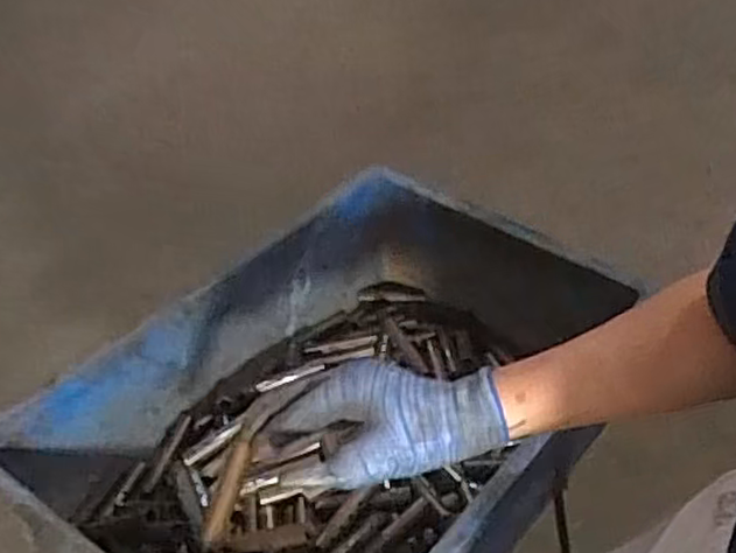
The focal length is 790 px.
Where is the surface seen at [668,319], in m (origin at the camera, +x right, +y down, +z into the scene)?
(0.172, 0.025, 0.434)

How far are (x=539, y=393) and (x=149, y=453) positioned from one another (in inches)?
17.79

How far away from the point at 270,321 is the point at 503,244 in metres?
0.253

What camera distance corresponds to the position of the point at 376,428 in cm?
45.9

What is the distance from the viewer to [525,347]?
0.896 m

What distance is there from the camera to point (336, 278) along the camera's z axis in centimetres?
90.7

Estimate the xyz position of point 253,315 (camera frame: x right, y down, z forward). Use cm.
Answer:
(-11.1, 4.0, 83.0)

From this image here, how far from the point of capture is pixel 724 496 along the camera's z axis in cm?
39.1

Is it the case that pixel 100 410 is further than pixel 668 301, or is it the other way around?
pixel 100 410

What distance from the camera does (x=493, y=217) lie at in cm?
80.3

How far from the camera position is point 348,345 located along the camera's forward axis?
2.850 ft

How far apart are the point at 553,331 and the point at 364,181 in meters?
0.263

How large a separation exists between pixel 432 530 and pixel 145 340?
11.77 inches

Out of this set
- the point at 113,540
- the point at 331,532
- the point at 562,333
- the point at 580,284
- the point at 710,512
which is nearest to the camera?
the point at 710,512

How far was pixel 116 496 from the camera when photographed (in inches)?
29.59

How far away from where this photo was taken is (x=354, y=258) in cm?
90.7

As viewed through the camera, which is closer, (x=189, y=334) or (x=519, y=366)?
(x=519, y=366)

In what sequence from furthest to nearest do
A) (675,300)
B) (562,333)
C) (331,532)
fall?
(562,333), (331,532), (675,300)

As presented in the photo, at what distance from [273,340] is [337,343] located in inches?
2.61

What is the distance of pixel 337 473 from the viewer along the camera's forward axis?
0.453 m

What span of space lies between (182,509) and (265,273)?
0.787 ft

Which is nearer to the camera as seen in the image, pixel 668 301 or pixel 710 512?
pixel 710 512

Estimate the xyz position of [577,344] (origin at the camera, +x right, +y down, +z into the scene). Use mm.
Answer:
(126, 42, 464)
